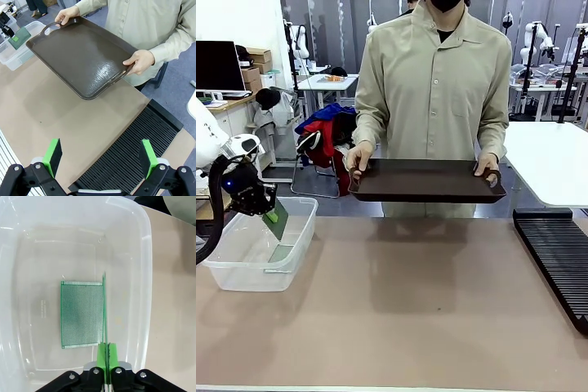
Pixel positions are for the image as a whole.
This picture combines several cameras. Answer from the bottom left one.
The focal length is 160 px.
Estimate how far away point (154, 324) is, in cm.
34.7
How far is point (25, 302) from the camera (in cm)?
24.3
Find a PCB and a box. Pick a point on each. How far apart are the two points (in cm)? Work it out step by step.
PCB: pixel (82, 314), depth ≈ 28.1 cm
Box: pixel (143, 266), depth ≈ 21.2 cm
Difference in the image plane ≈ 11.7 cm
Depth difference = 28.1 - 21.2 = 6.9 cm
Total distance = √(difference in the image plane² + depth difference²) = √(11.7² + 6.9²) = 13.6 cm
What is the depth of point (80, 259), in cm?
26.9
